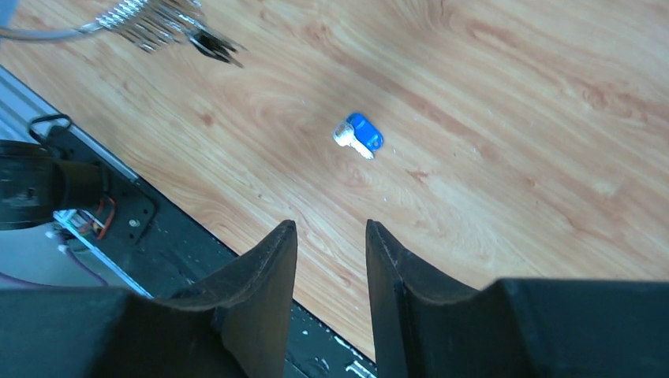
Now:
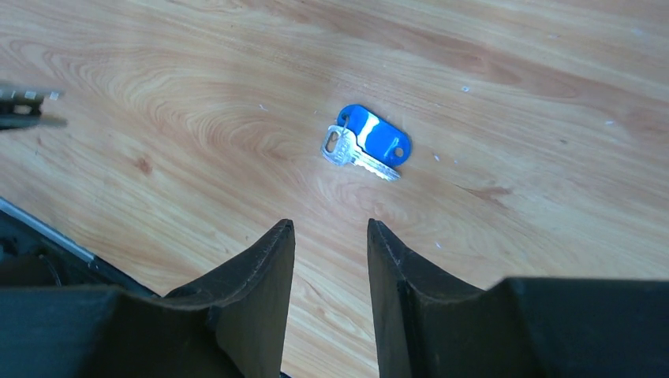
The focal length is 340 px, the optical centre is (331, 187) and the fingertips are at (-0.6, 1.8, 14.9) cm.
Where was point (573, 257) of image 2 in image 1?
[450, 215]
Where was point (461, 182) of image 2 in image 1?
[403, 165]
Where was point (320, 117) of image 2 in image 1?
[336, 115]
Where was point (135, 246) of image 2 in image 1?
[177, 172]
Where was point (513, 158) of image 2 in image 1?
[431, 158]
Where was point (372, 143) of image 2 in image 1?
[363, 135]
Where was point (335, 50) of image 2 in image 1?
[353, 82]
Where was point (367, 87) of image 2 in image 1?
[366, 105]
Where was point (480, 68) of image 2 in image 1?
[424, 110]
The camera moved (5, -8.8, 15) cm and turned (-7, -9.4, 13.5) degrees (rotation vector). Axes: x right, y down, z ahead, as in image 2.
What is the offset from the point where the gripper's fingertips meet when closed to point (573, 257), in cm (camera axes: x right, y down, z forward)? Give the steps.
Match in image 1: (450, 215)
Lens distortion: small
Corrected for the turn = (450, 215) rotated by (7, 9.4, -13.5) degrees = (516, 136)
Shift in y = 136 - 257 = -121 px
Pixels from centre = 136 - 187 = -51 px
Depth = (focal length * move down - pixels from centre * move ahead) / shift = (340 * (-8.8) - (-51) * 15) / (-121) = (-2992 - (-765)) / (-121) = -2227 / (-121) = 18.4 cm
Right of the camera ~ 13.3 cm
Down from the camera ~ 3.9 cm
Offset = (right, down, depth) - fingertips = (13.3, 3.9, 18.4) - (-0.6, 1.8, 14.9) = (13.9, 2.1, 3.5) cm
Between the fingers? no
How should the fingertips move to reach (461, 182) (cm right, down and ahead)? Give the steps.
Match in image 1: (403, 165)
Lens distortion: small
Corrected for the turn = (403, 165) rotated by (7, 9.4, -13.5) degrees = (453, 97)
Shift in y = 97 - 182 = -85 px
Pixels from centre = 97 - 187 = -90 px
Depth = (focal length * move down - pixels from centre * move ahead) / shift = (340 * (-8.8) - (-90) * 15) / (-85) = (-2992 - (-1350)) / (-85) = -1642 / (-85) = 19.3 cm
Right of the camera = (x - centre x) * depth / focal length = (461 - 331) * 19.3 / 340 = 7.4 cm
Down from the camera = (y - centre y) * depth / focal length = (182 - 187) * 19.3 / 340 = -0.3 cm
Offset = (right, down, depth) - fingertips = (7.4, -0.3, 19.3) - (-0.6, 1.8, 14.9) = (8.0, -2.1, 4.4) cm
Between the fingers? no
